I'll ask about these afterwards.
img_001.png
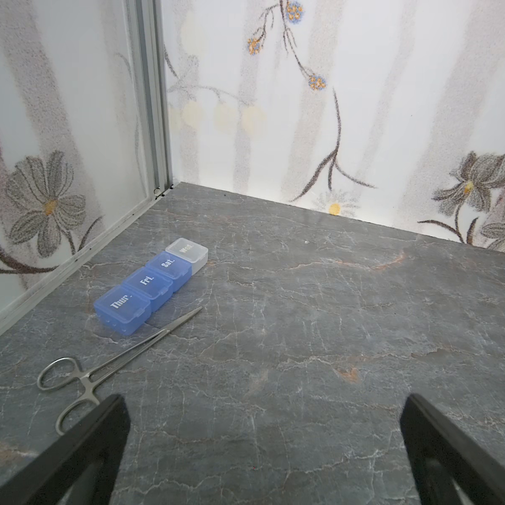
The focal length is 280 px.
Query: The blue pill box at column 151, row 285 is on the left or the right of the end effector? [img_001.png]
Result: Left.
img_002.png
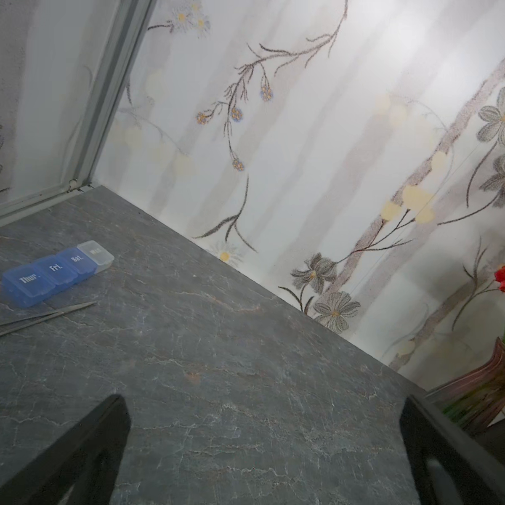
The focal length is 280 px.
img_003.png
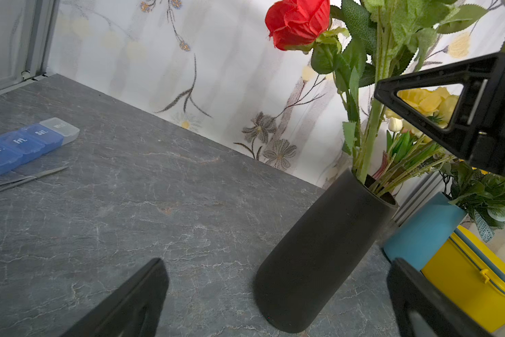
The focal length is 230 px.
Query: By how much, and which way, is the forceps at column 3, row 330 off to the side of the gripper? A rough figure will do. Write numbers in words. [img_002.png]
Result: Left by twenty-three centimetres.
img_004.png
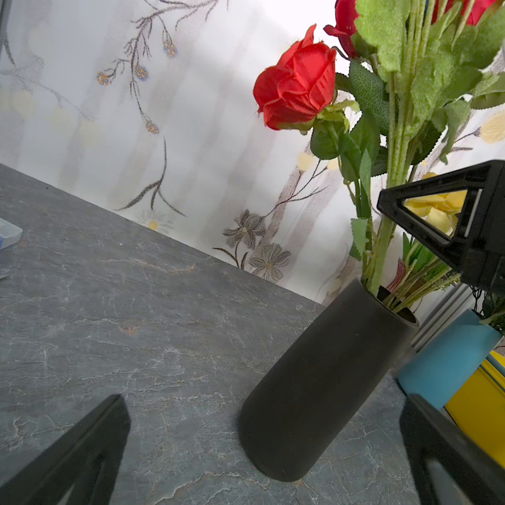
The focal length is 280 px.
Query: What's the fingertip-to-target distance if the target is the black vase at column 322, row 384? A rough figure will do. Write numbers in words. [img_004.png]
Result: Eighteen centimetres.
